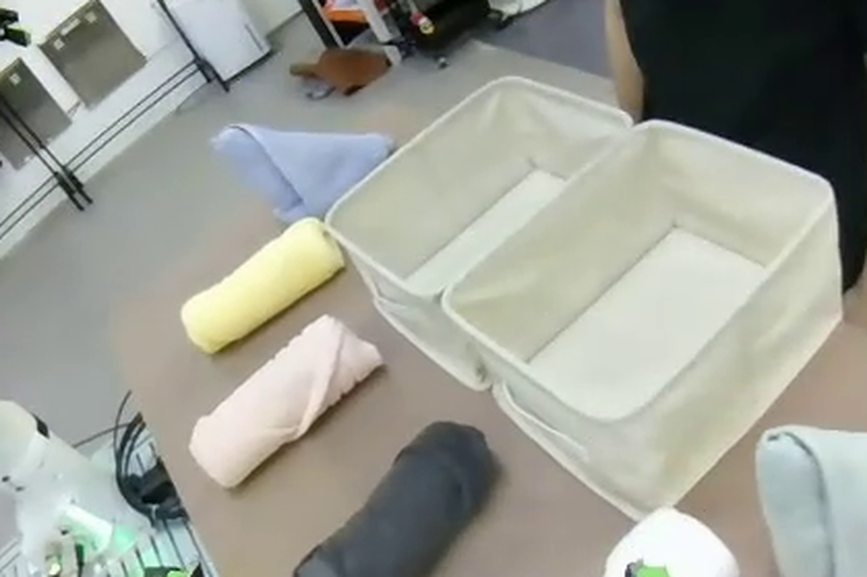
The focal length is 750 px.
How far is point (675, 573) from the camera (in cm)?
47.1
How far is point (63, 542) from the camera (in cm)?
100.7
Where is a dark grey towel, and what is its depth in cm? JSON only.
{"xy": [361, 575], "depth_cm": 59.1}
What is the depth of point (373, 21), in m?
3.13
